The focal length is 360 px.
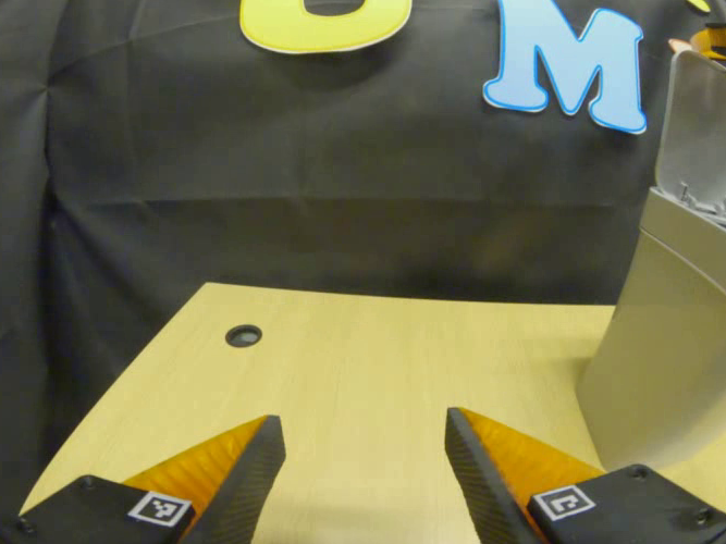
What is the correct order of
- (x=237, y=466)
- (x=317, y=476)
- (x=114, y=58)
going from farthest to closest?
(x=114, y=58), (x=317, y=476), (x=237, y=466)

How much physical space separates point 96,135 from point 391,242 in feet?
2.23

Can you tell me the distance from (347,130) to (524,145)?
0.30 meters

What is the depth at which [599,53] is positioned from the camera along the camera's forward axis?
0.42 metres

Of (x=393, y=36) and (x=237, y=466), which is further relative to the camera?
(x=393, y=36)

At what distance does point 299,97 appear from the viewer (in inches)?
19.85

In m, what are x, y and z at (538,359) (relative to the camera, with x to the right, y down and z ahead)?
(0.263, 0.149, 0.461)

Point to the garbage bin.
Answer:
(688, 348)

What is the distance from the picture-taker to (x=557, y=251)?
61.3 cm

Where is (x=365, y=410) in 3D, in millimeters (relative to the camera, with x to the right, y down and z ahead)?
(3, 185, 380)

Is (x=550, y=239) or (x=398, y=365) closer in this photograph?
(x=398, y=365)

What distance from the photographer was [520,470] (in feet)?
0.29

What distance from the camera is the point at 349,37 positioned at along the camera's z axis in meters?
0.45

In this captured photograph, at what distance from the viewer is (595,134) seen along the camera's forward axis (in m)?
0.50

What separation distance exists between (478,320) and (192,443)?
1.558 feet

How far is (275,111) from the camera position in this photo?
20.31 inches

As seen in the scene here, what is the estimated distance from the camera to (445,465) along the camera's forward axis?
30.5 cm

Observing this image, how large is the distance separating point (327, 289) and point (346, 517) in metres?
0.48
